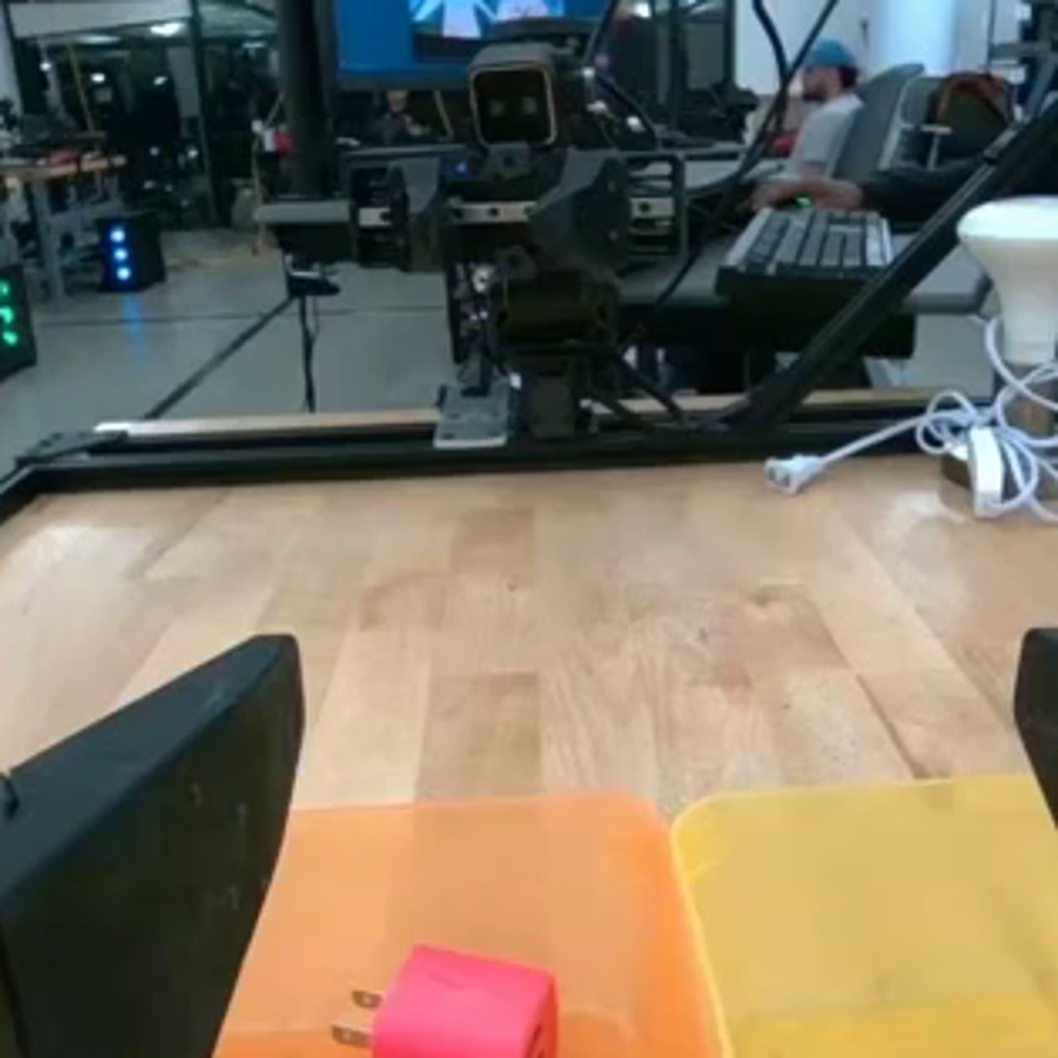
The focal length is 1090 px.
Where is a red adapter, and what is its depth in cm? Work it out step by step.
Pixel: (468, 1005)
Endpoints: (371, 1009), (555, 1009)
Apparent size = 555 - 371 = 184 px
Actual size ≈ 4.6 cm
Depth = focal length · actual size / apparent size = 1090 · 4.6 / 184 = 27.2 cm
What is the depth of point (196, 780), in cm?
8.2
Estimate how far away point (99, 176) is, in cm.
559.1
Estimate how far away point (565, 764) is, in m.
0.426
